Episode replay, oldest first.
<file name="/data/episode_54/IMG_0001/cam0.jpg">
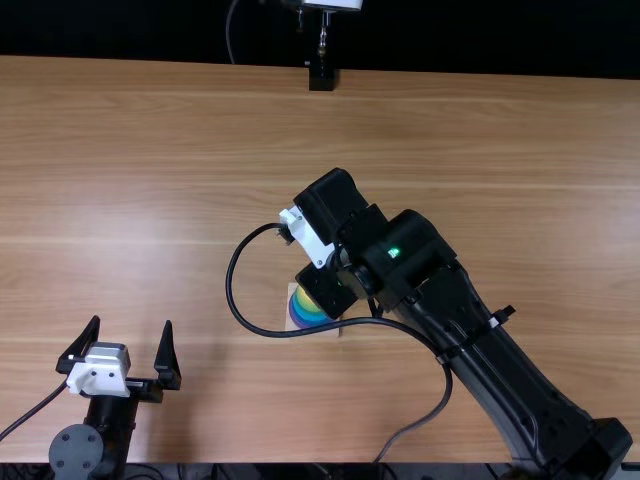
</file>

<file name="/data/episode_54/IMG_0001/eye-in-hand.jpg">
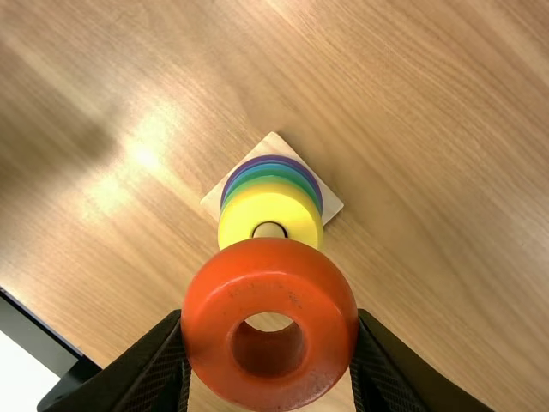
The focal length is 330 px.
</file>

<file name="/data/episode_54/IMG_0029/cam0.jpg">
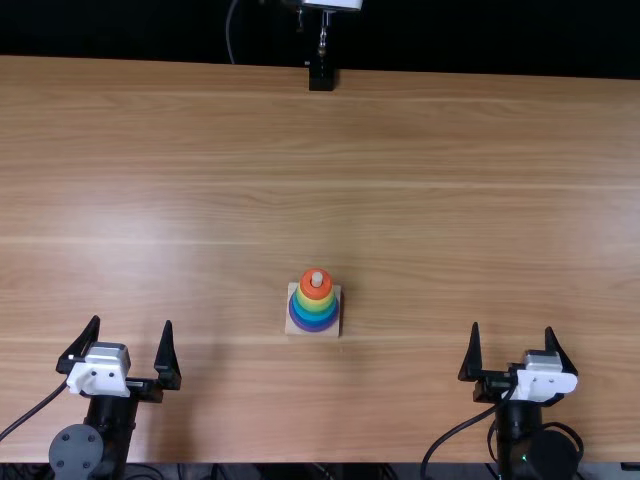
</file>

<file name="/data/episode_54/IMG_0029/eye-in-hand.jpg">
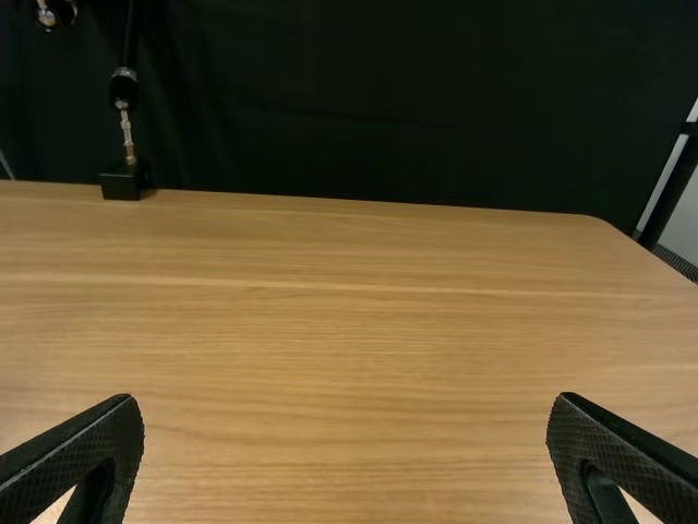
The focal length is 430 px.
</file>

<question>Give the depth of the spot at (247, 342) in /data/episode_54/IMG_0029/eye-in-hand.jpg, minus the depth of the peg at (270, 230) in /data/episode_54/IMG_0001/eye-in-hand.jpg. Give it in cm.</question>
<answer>18.8 cm.</answer>
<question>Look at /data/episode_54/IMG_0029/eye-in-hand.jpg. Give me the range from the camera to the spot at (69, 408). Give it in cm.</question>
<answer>27.0 cm.</answer>
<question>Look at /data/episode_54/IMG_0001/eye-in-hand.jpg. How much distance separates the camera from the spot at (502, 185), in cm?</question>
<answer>28.5 cm.</answer>
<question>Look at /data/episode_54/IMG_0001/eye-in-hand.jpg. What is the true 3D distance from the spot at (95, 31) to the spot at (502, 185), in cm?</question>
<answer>36.5 cm.</answer>
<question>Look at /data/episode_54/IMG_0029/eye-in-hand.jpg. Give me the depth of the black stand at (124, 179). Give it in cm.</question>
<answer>54.3 cm.</answer>
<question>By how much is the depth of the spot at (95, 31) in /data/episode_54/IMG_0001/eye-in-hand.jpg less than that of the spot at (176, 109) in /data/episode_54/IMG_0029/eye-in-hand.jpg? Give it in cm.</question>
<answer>39.0 cm.</answer>
